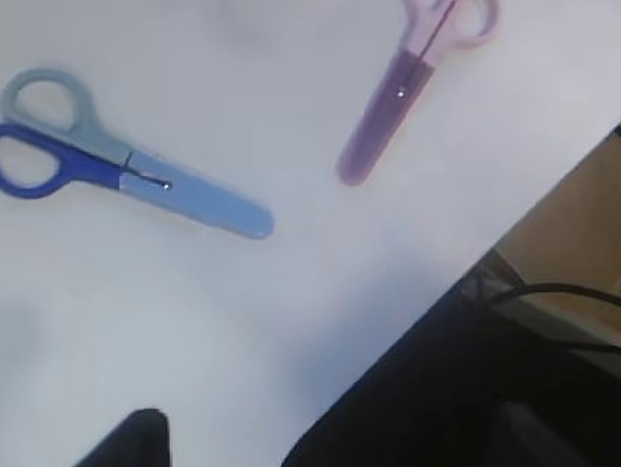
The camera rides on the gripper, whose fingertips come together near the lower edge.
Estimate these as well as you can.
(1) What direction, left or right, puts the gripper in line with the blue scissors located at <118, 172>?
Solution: Left.
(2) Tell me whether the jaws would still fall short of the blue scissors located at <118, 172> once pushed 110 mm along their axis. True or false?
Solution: True.
